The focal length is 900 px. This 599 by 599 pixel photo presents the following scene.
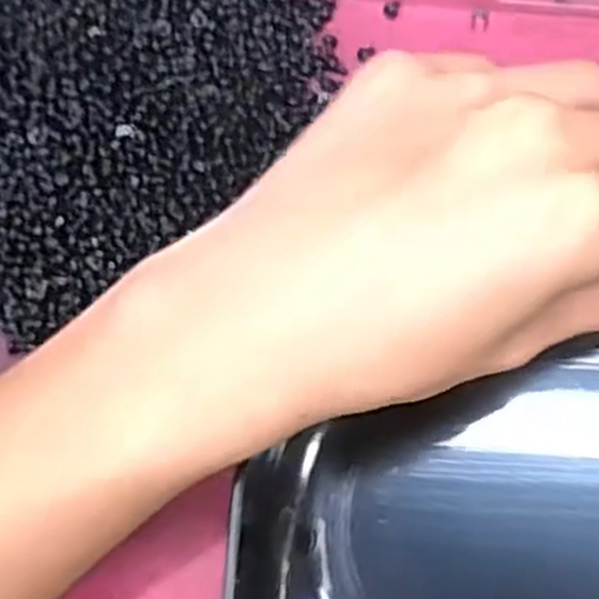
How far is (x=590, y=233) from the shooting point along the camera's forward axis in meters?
0.19

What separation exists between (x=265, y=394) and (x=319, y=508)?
7.4cm

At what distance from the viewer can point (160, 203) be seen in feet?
0.92

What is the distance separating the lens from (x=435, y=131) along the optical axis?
0.660 ft

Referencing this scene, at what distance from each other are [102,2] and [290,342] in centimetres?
15.4

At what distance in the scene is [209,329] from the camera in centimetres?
20.4

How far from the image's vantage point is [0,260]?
0.948ft

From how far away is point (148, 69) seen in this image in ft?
0.96

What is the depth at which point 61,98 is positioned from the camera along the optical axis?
0.28 m

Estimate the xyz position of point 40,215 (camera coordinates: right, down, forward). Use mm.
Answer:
(-74, -24, 283)

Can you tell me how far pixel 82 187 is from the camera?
11.03 inches

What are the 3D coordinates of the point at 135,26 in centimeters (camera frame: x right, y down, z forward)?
(-4.8, -8.3, 29.5)

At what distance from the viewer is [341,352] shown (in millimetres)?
199

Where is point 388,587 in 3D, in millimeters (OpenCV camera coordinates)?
(26, 85, 259)
